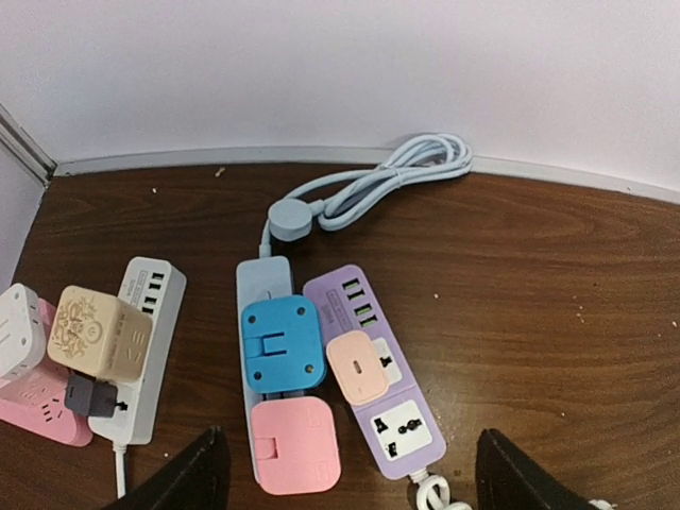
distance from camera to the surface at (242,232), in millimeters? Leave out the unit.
323
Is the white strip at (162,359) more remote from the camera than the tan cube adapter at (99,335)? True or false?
True.
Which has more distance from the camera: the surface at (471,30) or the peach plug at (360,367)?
surface at (471,30)
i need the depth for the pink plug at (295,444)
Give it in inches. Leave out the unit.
8.3
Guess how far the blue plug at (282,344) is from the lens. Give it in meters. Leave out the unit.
0.235
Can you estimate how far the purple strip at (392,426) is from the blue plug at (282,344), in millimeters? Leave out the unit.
94
